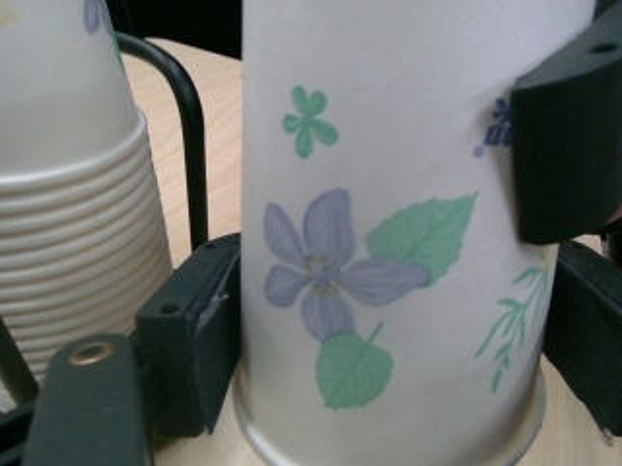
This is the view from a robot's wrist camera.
How far is the surface at 199,243 located from the surface at 521,167? (Unit: millimetres) -> 128 millimeters
From the camera, how far is the surface at 135,51? (Unit: millimetres) -> 141 millimeters
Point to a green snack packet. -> Not in the image
Can you see whether the cup at pixel 364,241 or the surface at 214,268 is farther from the camera? -> The surface at 214,268
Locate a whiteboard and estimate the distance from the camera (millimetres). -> Not in frame
